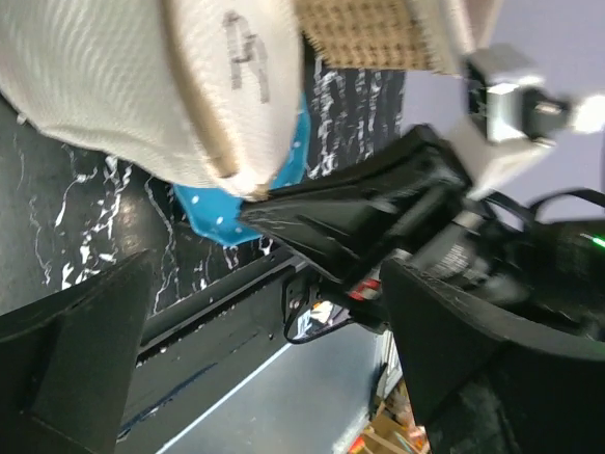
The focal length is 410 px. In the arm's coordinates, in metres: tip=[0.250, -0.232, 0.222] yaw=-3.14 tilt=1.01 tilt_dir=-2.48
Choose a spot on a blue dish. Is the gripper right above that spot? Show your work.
Blue dish: at (212, 209)
Spot straight below the gripper: (28, 173)
Offset right in the picture ≈ 0.158 m
Offset up in the picture ≈ -0.063 m
Picture right, in the arm's axes = (cos(yaw), sin(yaw)) = (cos(-3.14), sin(-3.14)) = (-1.000, -0.002)
Picture up, in the arm's axes = (-sin(yaw), cos(yaw)) = (0.002, -1.000)
Move = offset right × picture right + offset up × picture up = 0.158 × (-1.000, -0.002) + (-0.063) × (0.002, -1.000) = (-0.158, 0.063) m
New position = tip + move = (0.250, -0.232) + (-0.158, 0.063) = (0.092, -0.169) m
Length of the move = √((-0.158)² + 0.063²) = 0.170 m
Lined up (within 0.02 m)? 0.170 ≥ 0.02, so no
